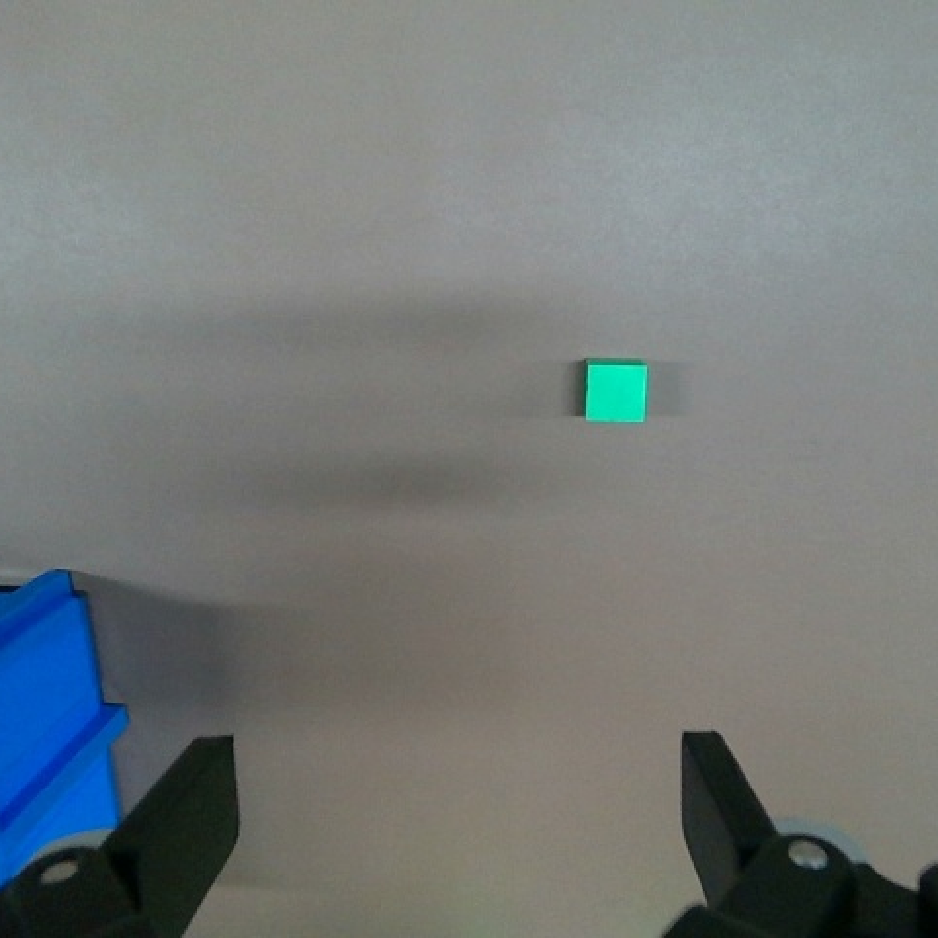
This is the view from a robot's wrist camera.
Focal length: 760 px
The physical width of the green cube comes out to 35 millimetres.
